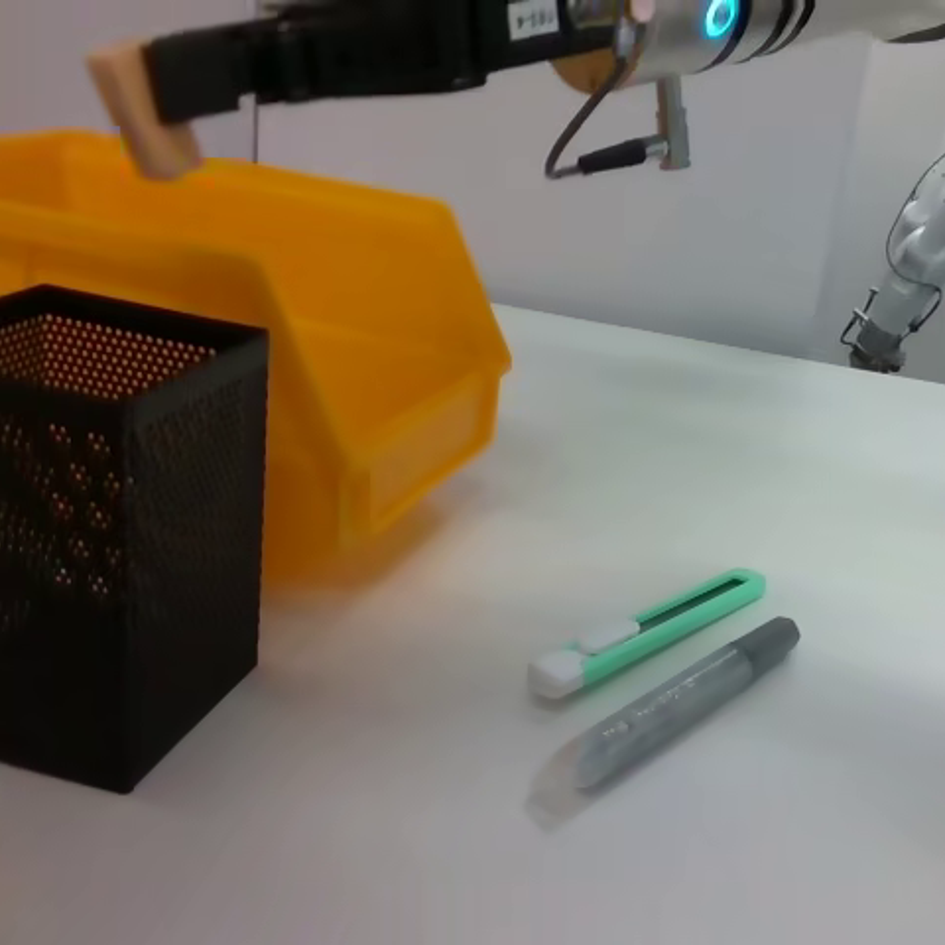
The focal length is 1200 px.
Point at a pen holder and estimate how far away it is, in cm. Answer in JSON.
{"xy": [103, 534], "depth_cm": 28.7}
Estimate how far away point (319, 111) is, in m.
0.820
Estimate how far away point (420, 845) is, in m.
0.310
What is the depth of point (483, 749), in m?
0.351
